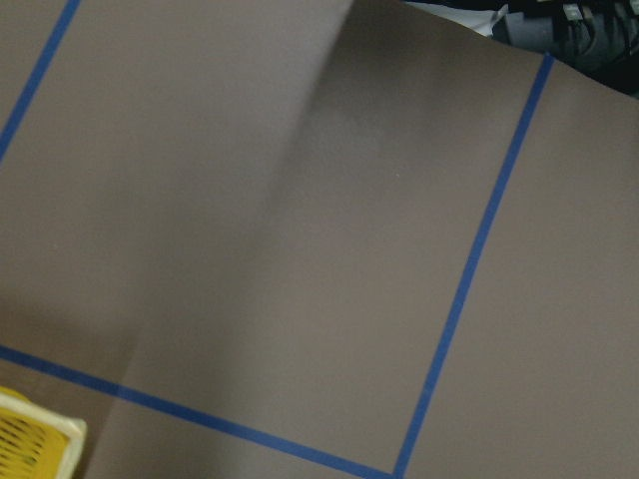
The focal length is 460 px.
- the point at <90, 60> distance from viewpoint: 0.369 m.
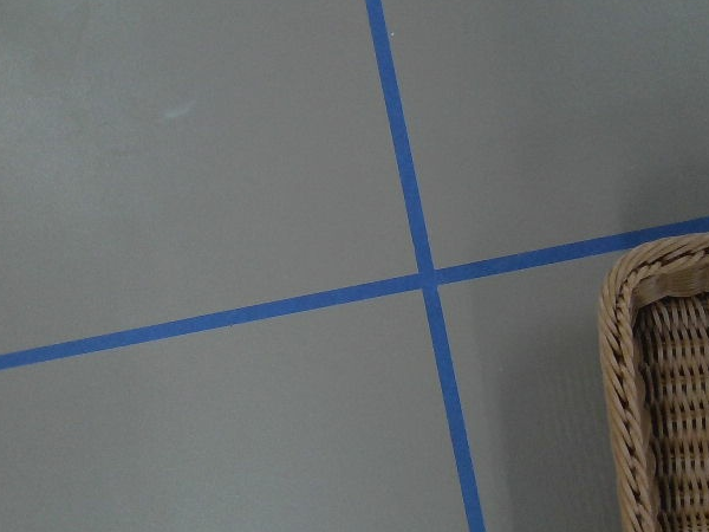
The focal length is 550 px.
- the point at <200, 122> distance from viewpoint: 0.376 m.
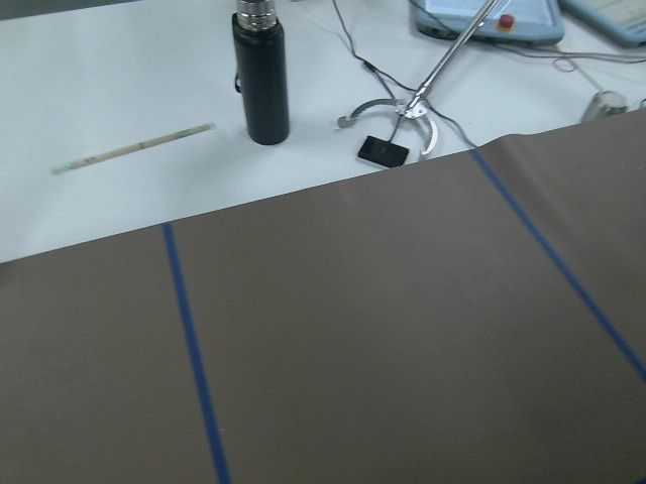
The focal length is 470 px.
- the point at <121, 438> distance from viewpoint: 0.428 m.
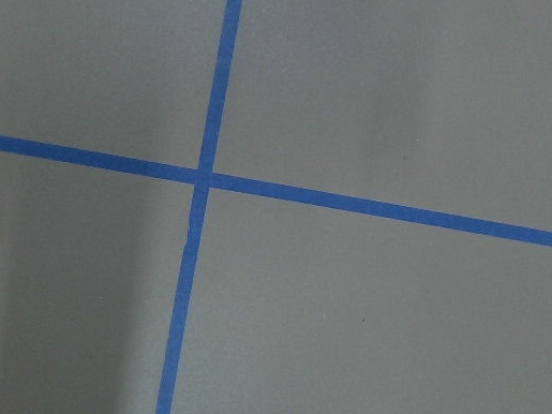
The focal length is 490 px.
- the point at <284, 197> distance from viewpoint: 0.339 m.
